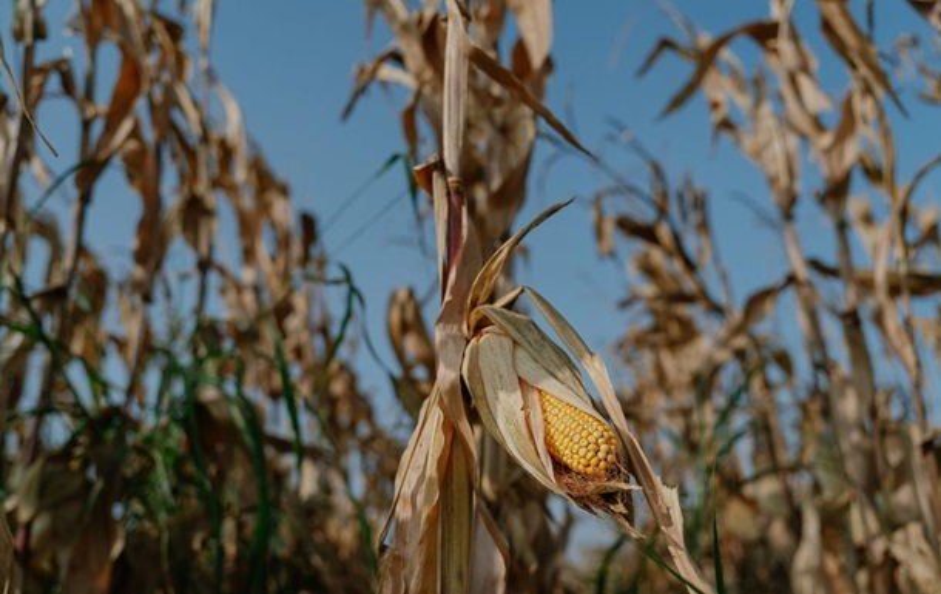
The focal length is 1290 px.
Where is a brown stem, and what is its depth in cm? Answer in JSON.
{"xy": [62, 304], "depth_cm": 234.6}
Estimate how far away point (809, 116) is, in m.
2.871
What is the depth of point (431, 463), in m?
1.549
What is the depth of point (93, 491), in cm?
223.1
